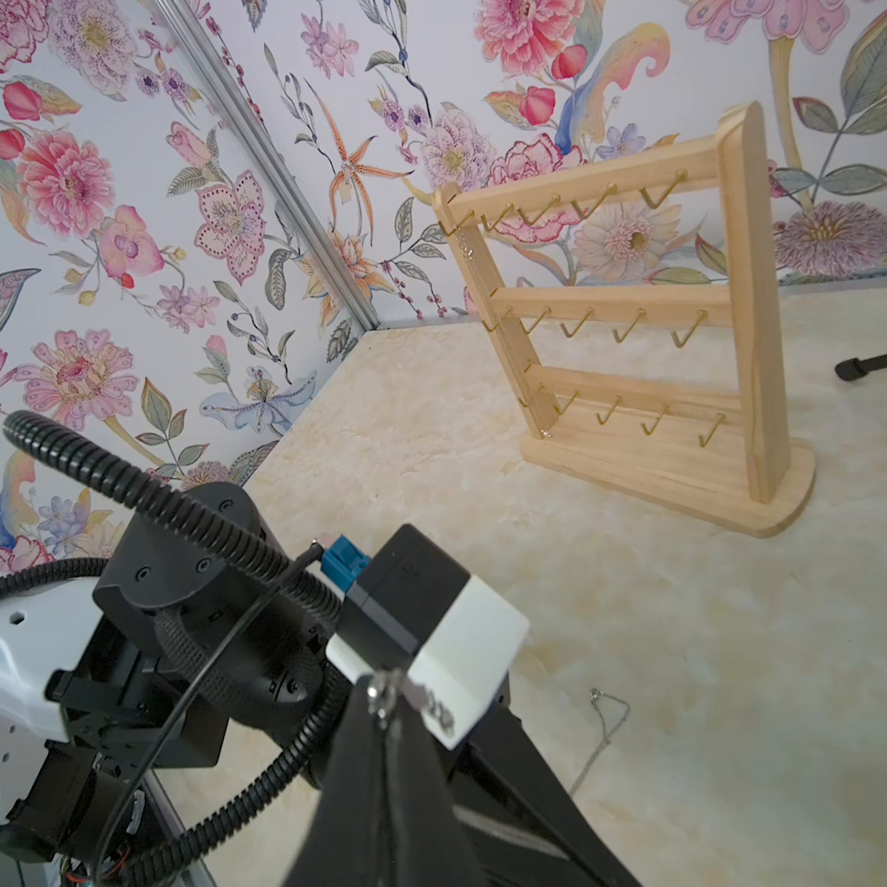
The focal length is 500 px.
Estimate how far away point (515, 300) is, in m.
0.438
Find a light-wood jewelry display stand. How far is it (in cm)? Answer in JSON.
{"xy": [690, 448], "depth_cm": 44.2}
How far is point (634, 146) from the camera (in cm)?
53.9
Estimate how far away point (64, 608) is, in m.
0.246
